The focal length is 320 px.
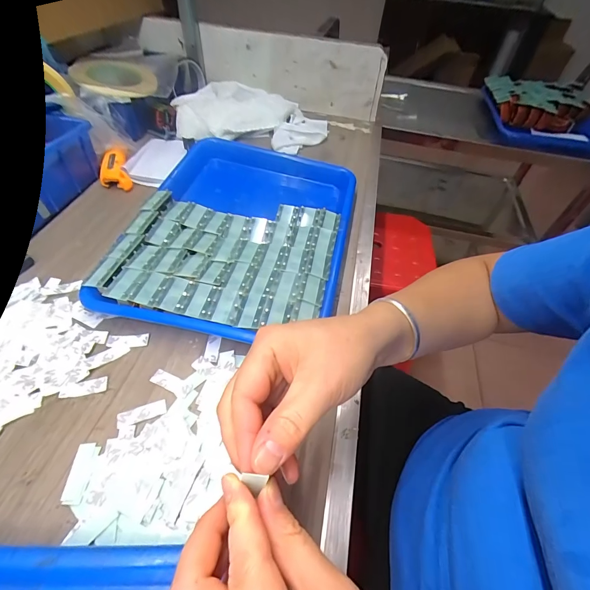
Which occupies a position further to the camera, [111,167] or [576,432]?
[111,167]

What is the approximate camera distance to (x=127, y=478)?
0.234 m

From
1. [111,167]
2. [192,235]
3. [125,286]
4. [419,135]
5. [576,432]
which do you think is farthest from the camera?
[419,135]

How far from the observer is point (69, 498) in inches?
9.04

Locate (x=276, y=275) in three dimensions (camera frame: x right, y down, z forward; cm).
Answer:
(-1.9, -2.0, 33.1)

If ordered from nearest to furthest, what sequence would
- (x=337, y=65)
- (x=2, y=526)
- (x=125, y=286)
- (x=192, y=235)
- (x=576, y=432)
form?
(x=576, y=432) < (x=2, y=526) < (x=125, y=286) < (x=192, y=235) < (x=337, y=65)

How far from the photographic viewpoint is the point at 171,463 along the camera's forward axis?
24.2 cm

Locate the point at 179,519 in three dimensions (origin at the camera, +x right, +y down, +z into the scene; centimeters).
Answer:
(-8.1, 15.8, 22.5)

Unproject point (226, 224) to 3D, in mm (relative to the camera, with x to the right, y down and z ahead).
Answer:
(-80, -83, 376)

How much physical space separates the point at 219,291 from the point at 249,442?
175 mm

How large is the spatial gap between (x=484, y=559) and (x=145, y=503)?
0.239 metres

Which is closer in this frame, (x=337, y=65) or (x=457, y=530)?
(x=457, y=530)

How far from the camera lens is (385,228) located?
0.836m

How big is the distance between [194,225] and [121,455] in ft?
0.796

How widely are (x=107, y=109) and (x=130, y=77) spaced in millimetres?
80

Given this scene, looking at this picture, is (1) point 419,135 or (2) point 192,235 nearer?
(2) point 192,235

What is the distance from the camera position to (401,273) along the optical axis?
0.756m

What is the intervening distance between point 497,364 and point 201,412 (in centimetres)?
40.4

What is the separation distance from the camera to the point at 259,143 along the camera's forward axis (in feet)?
1.956

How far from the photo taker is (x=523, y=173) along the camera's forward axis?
4.036 ft

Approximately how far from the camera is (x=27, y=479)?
23.8 cm

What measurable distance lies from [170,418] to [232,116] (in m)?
0.520

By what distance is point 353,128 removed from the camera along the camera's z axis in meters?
0.658
